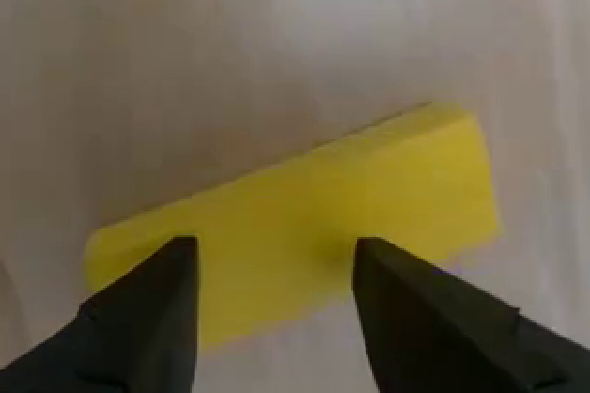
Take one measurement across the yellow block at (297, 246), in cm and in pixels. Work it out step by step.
Real size ~ 2.9 cm
Opposite edges: (267, 166), (320, 305)
Size in the image = sqrt((320 - 267)**2 + (305 - 166)**2) = 149 px
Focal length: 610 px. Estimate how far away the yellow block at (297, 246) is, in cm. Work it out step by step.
Depth = focal length * real size / size in the image = 610 * 2.9 / 149 = 11.9 cm
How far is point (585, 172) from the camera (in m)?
0.12
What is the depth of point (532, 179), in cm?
12.4
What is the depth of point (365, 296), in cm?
9.9
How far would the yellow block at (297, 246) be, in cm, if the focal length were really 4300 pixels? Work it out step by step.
Depth = focal length * real size / size in the image = 4300 * 2.9 / 149 = 83.7 cm
